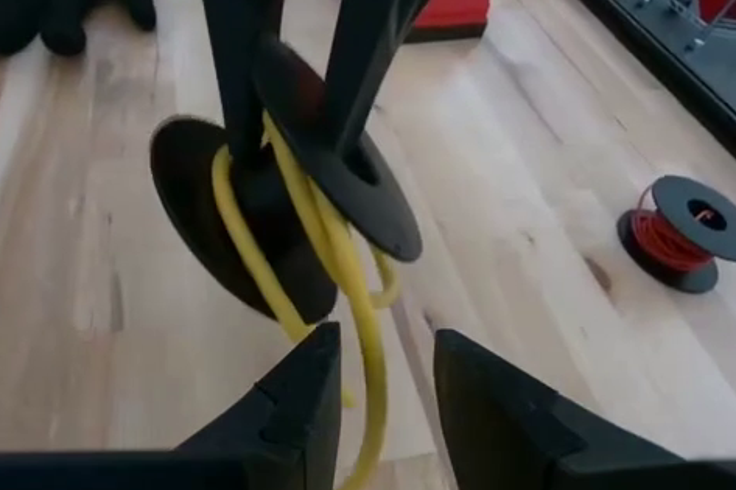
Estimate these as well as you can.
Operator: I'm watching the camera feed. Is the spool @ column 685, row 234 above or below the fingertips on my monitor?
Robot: Above
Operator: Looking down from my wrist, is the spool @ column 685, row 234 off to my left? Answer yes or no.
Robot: No
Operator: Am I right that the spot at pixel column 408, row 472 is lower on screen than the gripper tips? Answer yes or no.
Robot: Yes
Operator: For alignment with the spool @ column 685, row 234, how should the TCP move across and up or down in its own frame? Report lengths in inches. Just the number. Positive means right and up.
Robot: [7.0, -1.1]
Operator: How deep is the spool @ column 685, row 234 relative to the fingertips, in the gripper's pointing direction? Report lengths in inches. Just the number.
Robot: 6.7
